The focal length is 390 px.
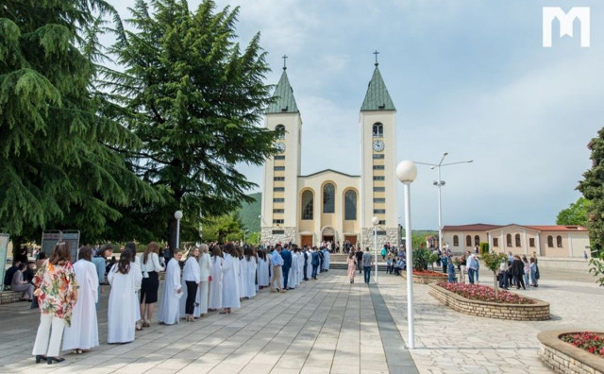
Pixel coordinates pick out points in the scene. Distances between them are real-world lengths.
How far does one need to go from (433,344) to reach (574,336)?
2169 millimetres

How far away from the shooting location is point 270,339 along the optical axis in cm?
725

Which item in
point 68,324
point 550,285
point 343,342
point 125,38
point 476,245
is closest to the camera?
point 68,324

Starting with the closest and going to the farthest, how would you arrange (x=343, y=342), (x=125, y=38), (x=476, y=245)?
(x=343, y=342) < (x=125, y=38) < (x=476, y=245)

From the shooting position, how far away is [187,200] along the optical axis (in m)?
16.6

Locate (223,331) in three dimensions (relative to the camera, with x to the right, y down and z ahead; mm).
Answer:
(-1615, 2949, 8047)

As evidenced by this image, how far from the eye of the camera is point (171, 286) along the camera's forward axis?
8586mm

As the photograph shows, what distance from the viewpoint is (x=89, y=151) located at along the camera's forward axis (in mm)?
9547

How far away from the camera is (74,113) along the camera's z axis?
7.98 meters

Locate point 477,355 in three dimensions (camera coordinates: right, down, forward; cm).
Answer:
(283, 272, 634)

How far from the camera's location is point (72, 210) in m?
11.4

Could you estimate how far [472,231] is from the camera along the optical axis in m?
66.1

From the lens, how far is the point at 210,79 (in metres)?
17.0

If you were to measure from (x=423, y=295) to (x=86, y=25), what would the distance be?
552 inches

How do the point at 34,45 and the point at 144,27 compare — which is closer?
the point at 34,45

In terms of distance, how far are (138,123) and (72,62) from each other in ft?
22.4

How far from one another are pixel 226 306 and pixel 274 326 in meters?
2.37

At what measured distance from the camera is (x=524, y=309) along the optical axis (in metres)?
9.84

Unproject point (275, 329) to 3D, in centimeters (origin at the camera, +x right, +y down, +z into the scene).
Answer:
(-56, 298, 824)

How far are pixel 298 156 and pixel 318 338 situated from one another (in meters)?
53.4

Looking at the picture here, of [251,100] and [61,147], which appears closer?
[61,147]

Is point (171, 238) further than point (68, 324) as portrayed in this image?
Yes

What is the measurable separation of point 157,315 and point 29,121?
5.27m
